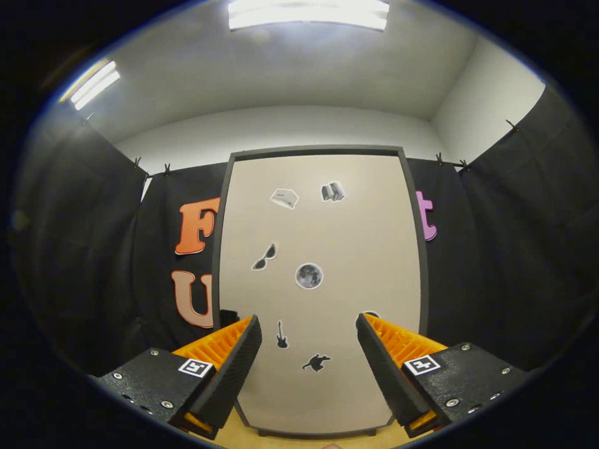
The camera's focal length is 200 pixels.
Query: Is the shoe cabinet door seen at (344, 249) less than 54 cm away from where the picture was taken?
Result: yes
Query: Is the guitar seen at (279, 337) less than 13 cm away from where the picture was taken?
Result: no
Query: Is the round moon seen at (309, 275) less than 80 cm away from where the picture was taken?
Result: yes
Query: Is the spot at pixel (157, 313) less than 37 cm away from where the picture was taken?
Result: no
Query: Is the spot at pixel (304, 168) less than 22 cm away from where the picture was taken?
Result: no
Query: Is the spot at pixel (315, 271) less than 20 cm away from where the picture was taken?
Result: no
